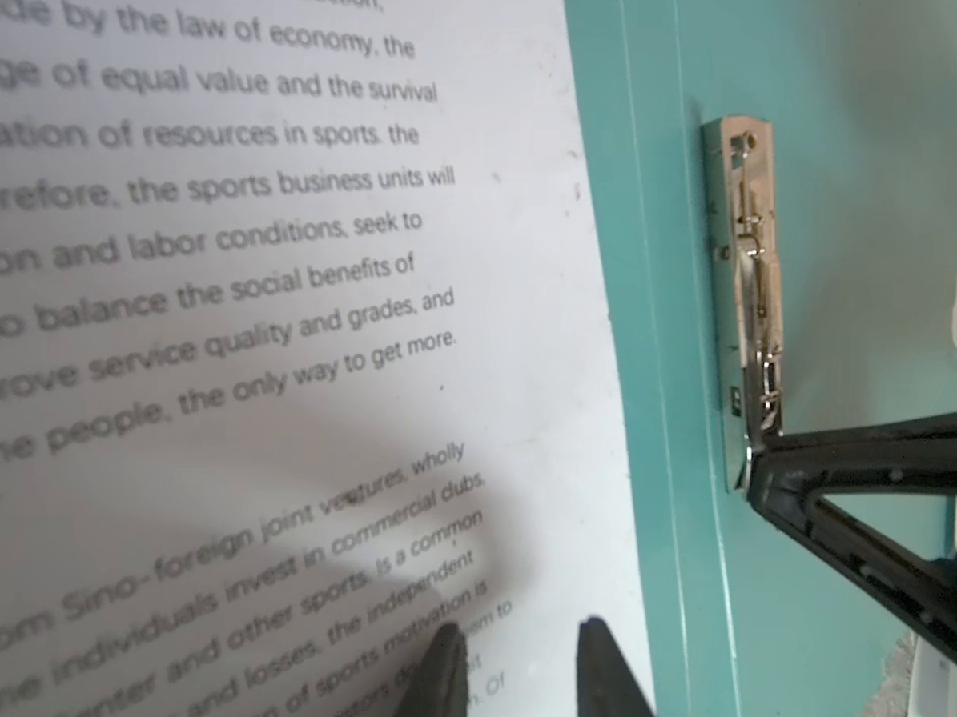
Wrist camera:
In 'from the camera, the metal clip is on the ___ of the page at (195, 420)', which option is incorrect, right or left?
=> Left.
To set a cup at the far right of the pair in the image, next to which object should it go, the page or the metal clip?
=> The metal clip.
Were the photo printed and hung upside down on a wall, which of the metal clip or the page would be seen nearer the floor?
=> The metal clip.
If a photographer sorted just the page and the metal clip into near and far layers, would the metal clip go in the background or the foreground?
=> The background.
